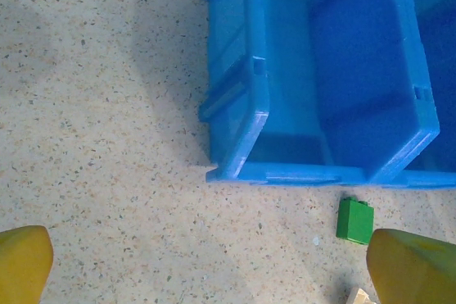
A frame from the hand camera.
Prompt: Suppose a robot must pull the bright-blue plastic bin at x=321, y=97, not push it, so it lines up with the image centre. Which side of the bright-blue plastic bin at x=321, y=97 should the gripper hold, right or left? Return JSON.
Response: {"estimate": "left"}

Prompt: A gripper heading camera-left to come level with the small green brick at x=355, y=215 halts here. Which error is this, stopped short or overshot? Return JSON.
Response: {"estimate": "overshot"}

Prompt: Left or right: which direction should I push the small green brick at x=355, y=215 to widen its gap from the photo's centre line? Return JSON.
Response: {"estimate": "right"}

